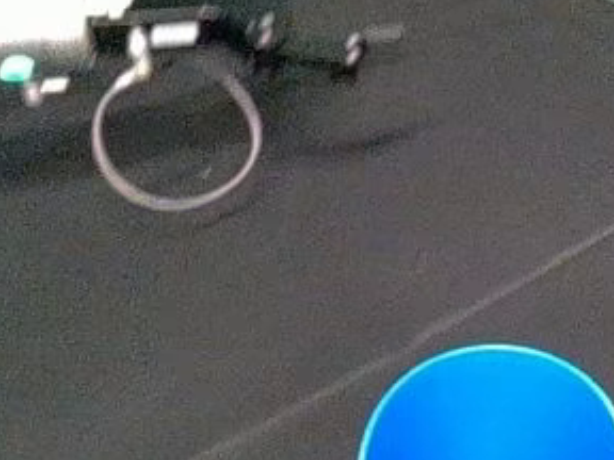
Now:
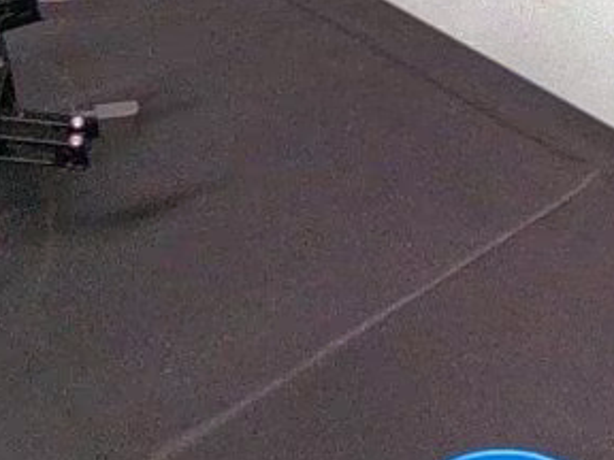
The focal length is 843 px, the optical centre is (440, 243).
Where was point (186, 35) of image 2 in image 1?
[384, 1]
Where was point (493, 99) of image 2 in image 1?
out of view
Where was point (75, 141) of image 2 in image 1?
[350, 58]
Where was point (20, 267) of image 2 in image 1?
[272, 182]
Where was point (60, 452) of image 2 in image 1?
[334, 325]
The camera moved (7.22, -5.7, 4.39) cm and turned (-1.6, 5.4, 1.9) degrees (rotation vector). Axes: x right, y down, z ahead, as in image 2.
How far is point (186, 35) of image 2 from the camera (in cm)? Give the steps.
Same point in image 1: (384, 1)
Lens distortion: small
Corrected for the turn = (384, 1) rotated by (1.6, -5.4, -1.9) degrees = (294, -24)
Disparity in x = 294 - 186 = 108 px
Pixels from centre = 294 - 440 = -146 px
Depth = (focal length * move right - pixels from centre * move ahead) / disparity = (843 * 7.22 - (-146) * 4.39) / 108 = (6086.46 - (-640.94)) / 108 = 6727.4 / 108 = 62.3 cm
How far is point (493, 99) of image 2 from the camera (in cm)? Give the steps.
Same point in image 1: out of view, so can't triangulate
Estimated depth: about 55.5 cm
